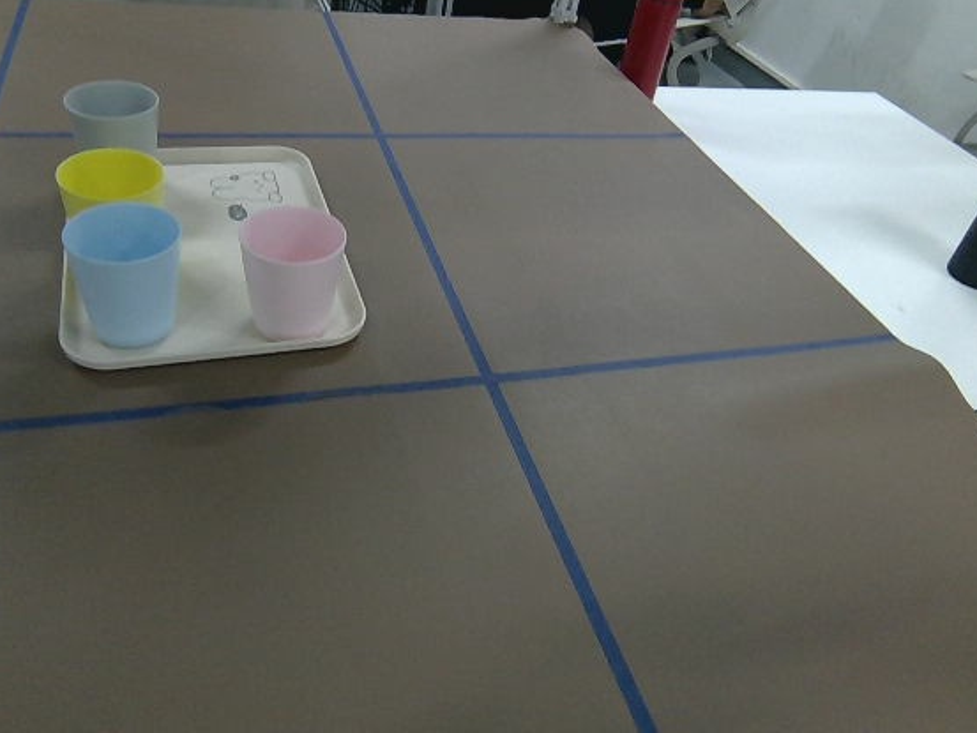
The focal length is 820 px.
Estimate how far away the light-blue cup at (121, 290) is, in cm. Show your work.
Real size ≈ 10.2 cm
Edges: (121, 204), (121, 347)
Apparent size = 347 − 204 = 143 px
Distance = focal length × real size / apparent size = 820 × 10.2 / 143 = 58.5 cm
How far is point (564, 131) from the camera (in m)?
1.00
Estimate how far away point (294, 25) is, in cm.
114.8
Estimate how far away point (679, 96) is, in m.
1.42
